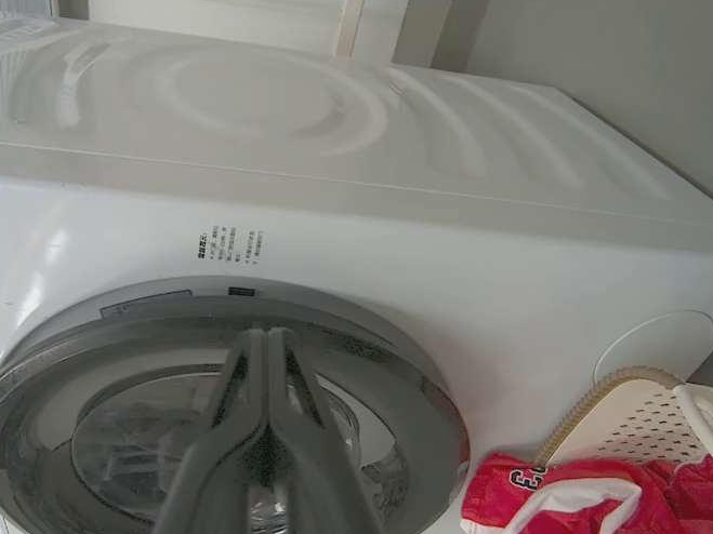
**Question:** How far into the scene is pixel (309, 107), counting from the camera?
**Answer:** 58.3 cm

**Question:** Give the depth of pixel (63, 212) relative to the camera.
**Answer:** 36.2 cm

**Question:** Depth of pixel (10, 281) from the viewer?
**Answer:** 38.5 cm

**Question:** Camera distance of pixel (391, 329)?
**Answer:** 45.3 cm

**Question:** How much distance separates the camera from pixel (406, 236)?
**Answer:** 42.8 cm

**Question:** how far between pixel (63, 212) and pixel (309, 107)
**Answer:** 30.4 cm

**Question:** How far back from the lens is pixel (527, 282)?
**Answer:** 47.5 cm

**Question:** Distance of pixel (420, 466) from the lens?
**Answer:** 53.3 cm

